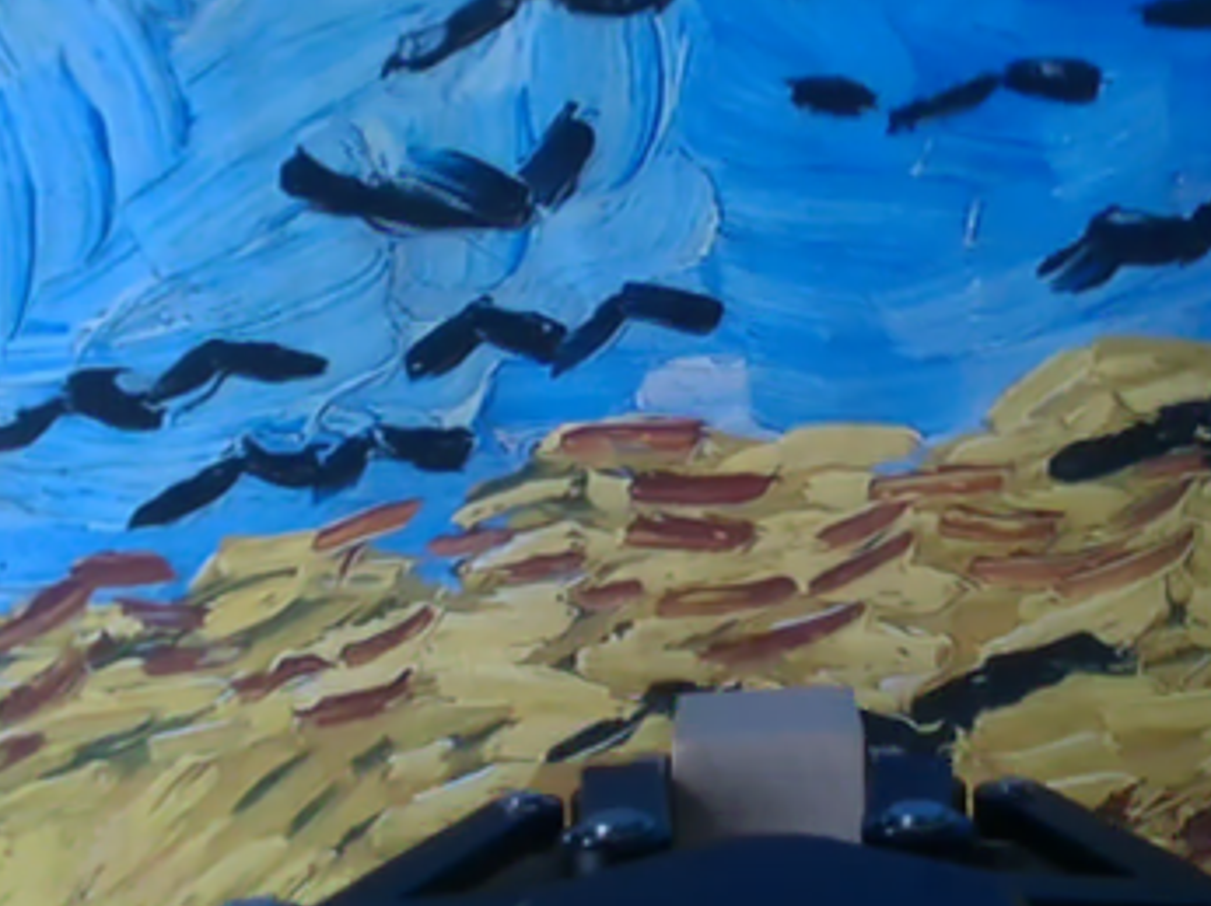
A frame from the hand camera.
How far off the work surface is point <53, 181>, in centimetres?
Its height is 0.0 cm.
